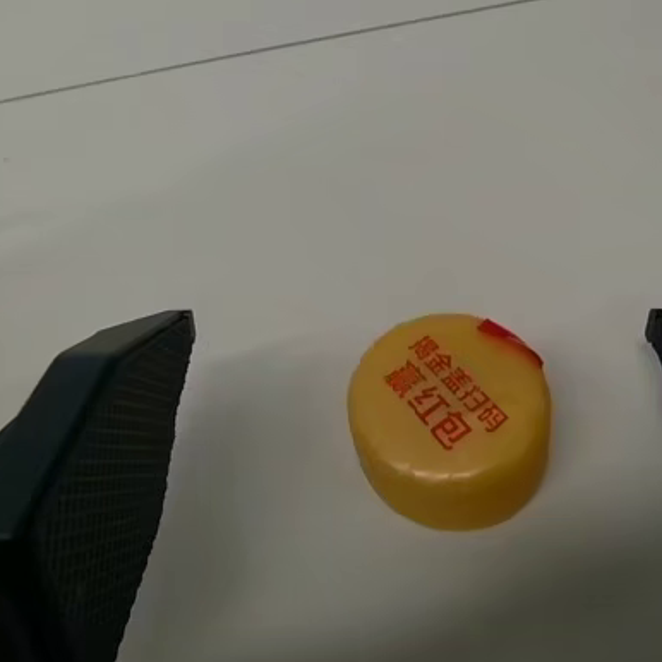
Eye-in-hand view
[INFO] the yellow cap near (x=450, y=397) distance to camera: 9.8 centimetres
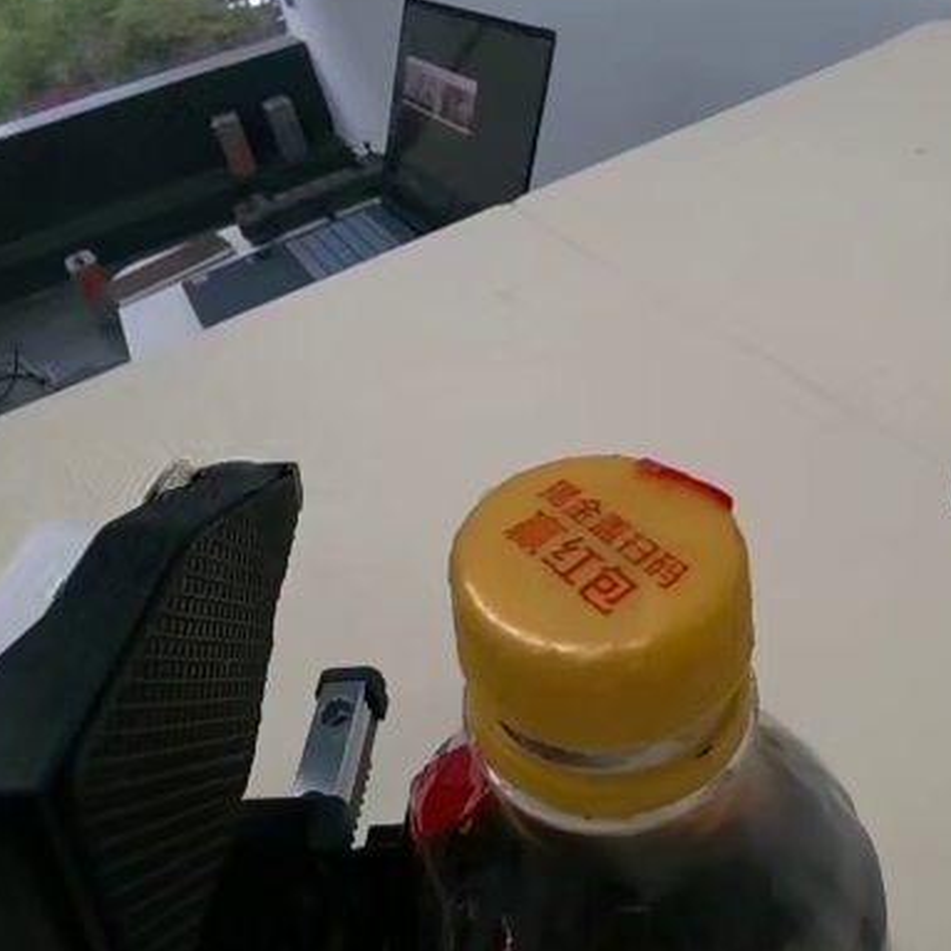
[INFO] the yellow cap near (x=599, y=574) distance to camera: 8.7 centimetres
